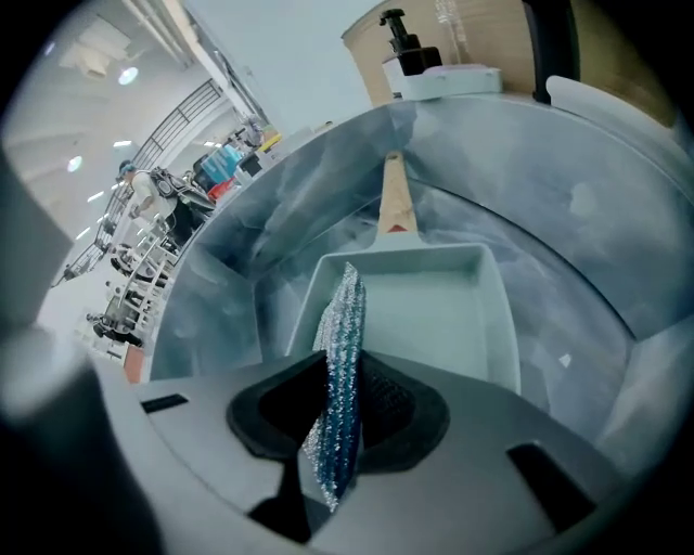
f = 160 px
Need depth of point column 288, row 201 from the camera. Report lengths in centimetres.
Somewhere near 20.8 cm.
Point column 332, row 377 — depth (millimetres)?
Maybe 85 mm.
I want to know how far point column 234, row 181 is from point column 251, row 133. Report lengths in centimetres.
Looks like 363.7 cm.
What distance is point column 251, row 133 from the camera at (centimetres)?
Close to 288.1 cm.
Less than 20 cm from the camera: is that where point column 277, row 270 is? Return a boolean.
false
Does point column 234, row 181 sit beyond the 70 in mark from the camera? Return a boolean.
false
